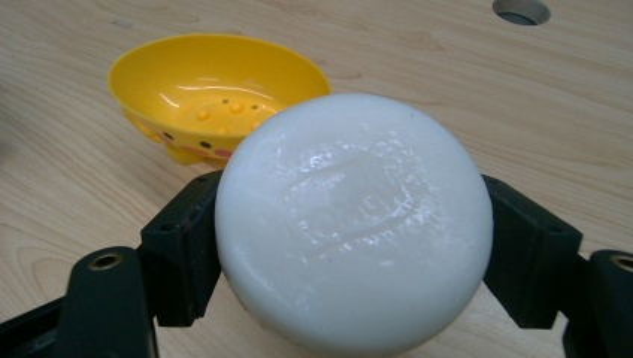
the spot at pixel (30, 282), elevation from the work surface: 0.0 centimetres
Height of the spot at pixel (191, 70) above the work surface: 3.9 centimetres
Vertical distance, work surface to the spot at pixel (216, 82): 3.2 centimetres
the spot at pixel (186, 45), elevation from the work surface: 5.2 centimetres
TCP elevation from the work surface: 7.5 centimetres
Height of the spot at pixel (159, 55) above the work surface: 5.0 centimetres
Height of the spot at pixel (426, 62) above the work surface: 0.0 centimetres
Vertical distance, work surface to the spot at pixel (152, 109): 3.5 centimetres
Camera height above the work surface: 17.3 centimetres
